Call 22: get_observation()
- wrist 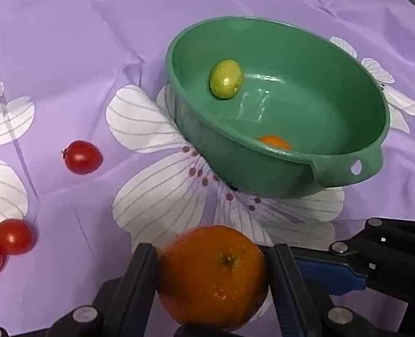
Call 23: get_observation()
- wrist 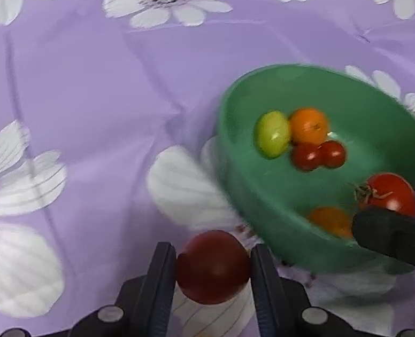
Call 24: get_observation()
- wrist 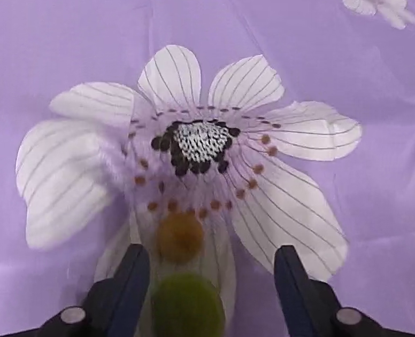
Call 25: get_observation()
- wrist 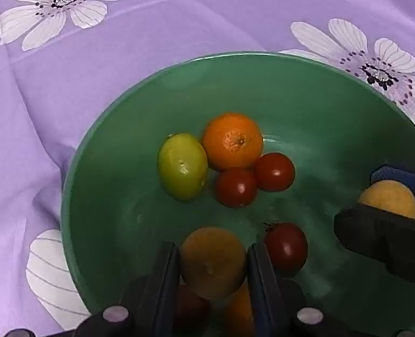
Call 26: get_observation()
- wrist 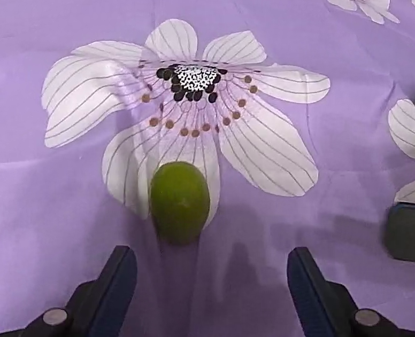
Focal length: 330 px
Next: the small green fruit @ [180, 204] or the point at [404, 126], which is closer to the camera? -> small green fruit @ [180, 204]
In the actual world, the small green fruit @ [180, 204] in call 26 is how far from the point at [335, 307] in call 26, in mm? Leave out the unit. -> 105
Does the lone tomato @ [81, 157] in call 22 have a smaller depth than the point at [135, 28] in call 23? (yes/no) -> Yes
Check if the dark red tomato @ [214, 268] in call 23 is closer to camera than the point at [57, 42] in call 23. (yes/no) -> Yes
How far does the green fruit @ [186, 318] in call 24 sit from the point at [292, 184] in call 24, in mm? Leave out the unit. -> 115
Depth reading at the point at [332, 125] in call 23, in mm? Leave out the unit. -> 336
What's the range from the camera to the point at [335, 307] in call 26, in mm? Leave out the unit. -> 79
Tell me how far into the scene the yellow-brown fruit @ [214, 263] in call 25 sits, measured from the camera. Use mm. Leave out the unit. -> 109
